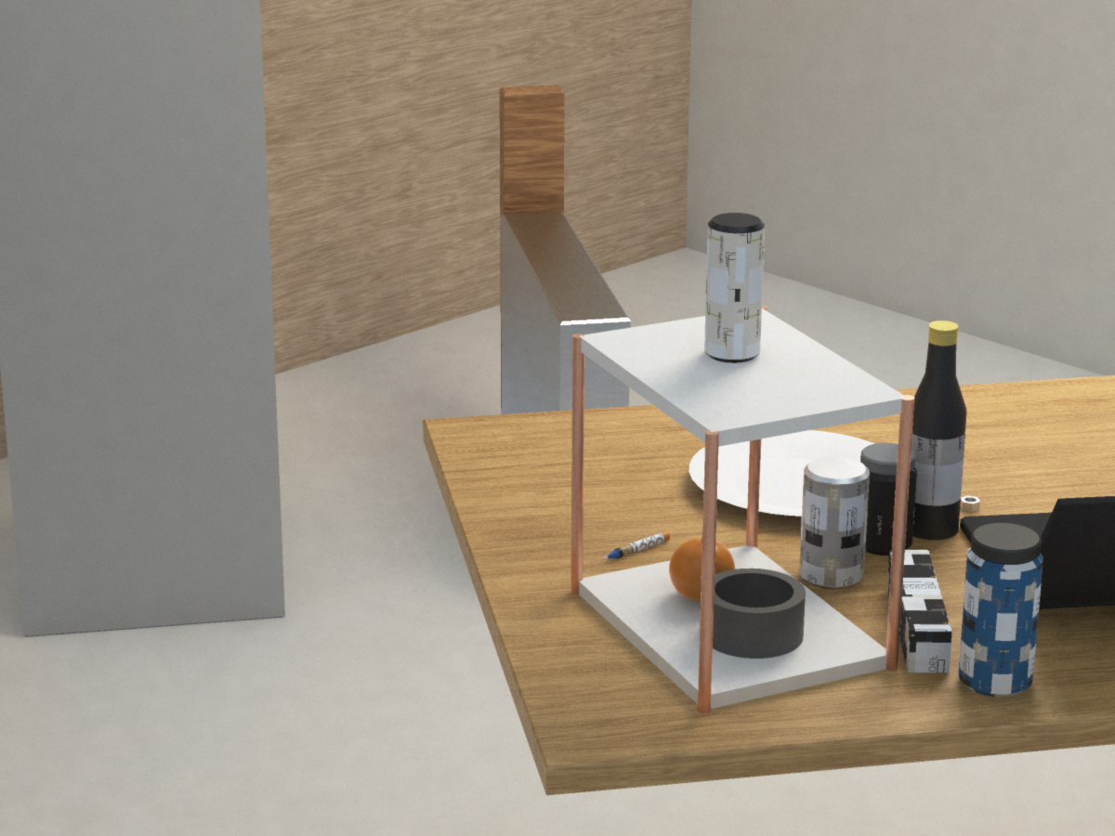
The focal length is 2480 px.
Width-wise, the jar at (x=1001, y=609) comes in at 7 cm.
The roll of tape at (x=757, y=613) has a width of 9 cm.
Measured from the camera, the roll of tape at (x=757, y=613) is 232 cm away.
